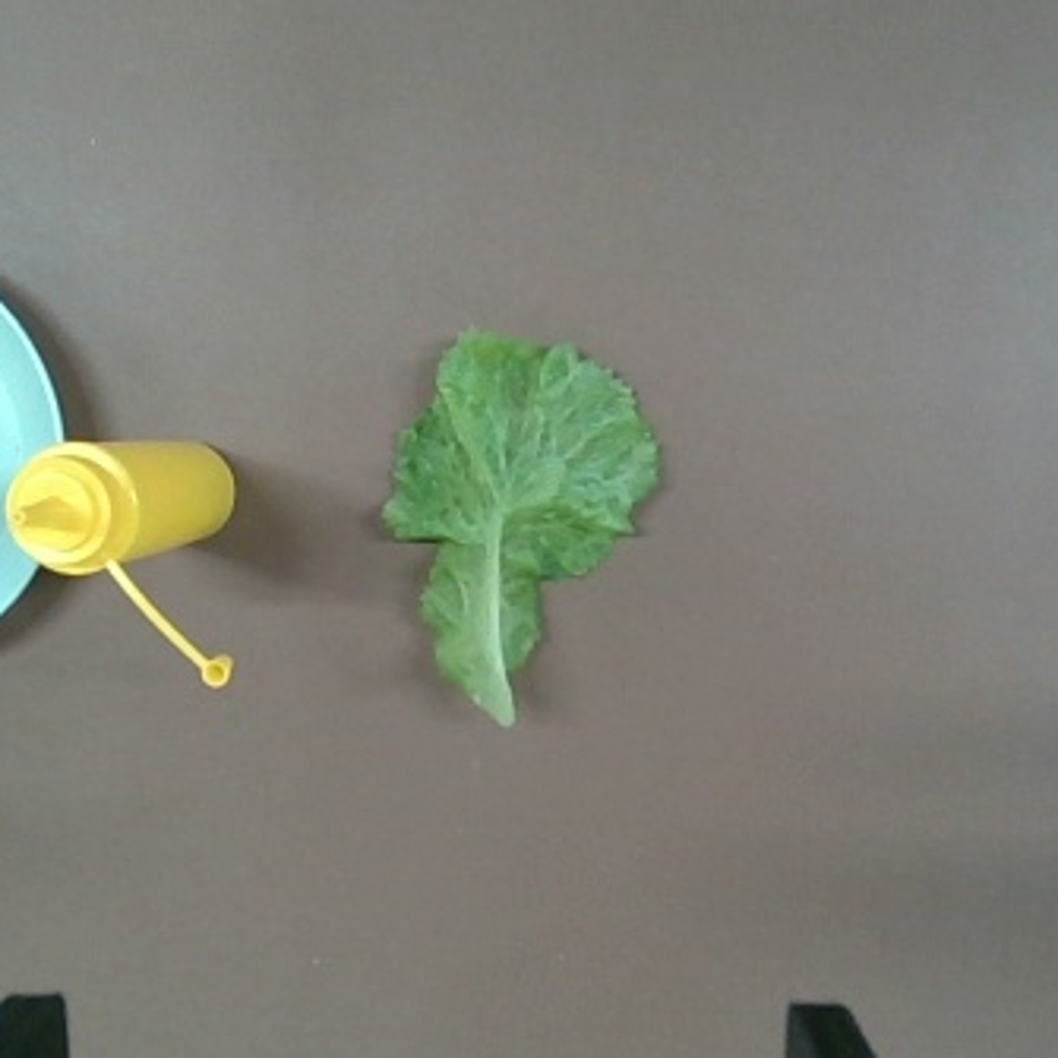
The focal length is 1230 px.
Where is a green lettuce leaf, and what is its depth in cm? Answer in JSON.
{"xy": [529, 462], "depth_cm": 54.8}
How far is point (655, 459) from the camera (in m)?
0.558
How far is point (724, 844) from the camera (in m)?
0.590
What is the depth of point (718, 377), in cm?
56.0
